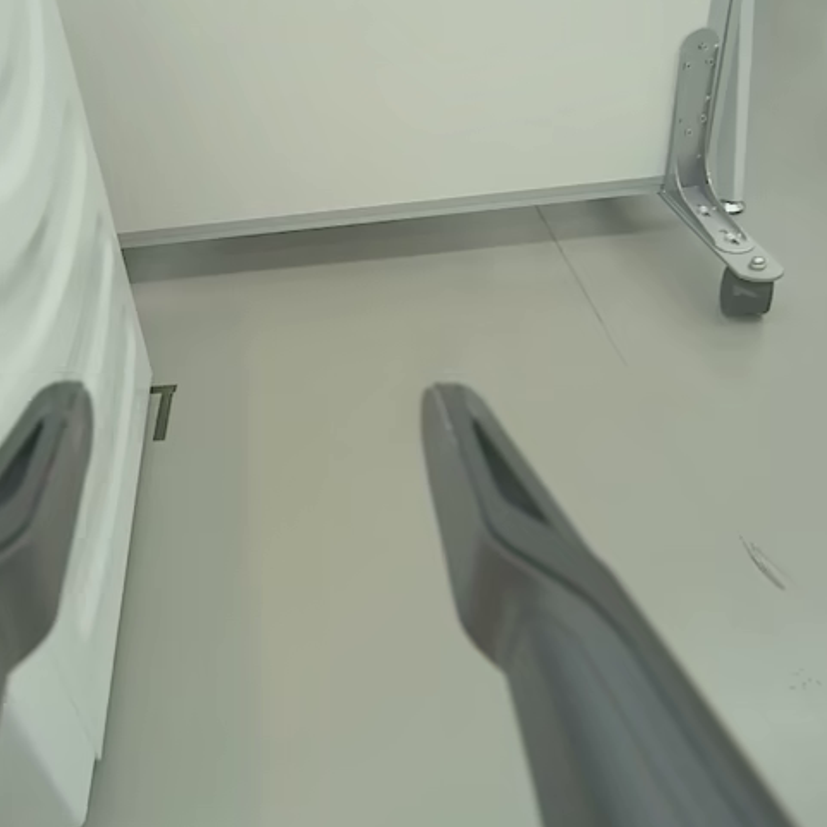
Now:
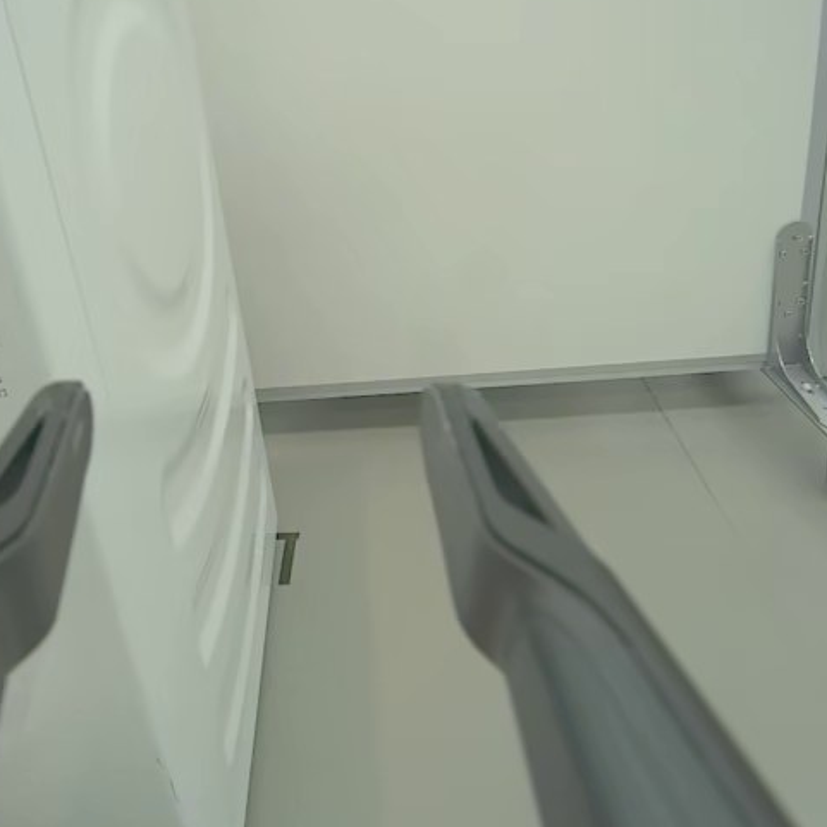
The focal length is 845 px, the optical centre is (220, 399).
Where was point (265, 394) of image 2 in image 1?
[131, 238]
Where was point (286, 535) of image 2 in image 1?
[161, 388]
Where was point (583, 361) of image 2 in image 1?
[475, 191]
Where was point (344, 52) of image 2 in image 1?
out of view
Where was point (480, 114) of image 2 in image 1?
out of view
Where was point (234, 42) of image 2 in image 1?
out of view
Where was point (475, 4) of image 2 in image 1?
out of view
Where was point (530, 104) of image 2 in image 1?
out of view
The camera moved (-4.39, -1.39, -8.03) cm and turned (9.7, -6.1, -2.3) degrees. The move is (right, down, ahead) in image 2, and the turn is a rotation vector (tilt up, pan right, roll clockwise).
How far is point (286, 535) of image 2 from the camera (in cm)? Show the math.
Match in image 1: (161, 388)
Lens distortion: small
With the camera's turn undone = (161, 388) rotated by (-9.7, 6.1, 2.3) degrees = (249, 532)
Disparity in x = 249 − 286 = -37 px
Pixels from centre = 249 − 220 = 29 px
Depth = (focal length × move right − pixels from centre × move ahead) / disparity = (845 × (-4.39) − 29 × (-8.03)) / (-37) = (-3709.55 − (-232.87)) / (-37) = -3476.68 / (-37) = 94.0 cm
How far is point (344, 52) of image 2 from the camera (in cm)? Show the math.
Match in image 1: out of view, so can't triangulate
Depth ≈ 84.4 cm
